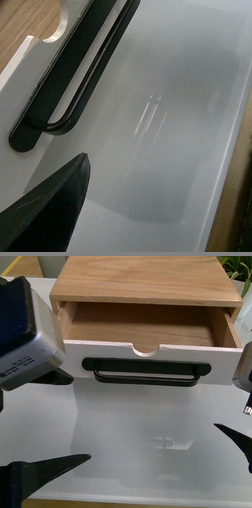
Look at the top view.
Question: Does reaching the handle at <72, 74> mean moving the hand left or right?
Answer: The answer is left.

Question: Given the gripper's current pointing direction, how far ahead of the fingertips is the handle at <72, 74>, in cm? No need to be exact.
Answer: That'd be 12 centimetres.

